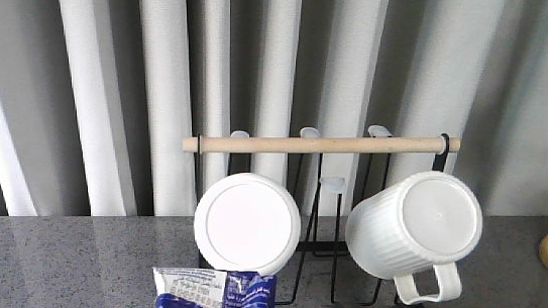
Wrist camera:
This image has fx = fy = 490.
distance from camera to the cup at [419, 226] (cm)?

approx. 39.0 cm

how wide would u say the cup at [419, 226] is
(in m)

approx. 0.110 m

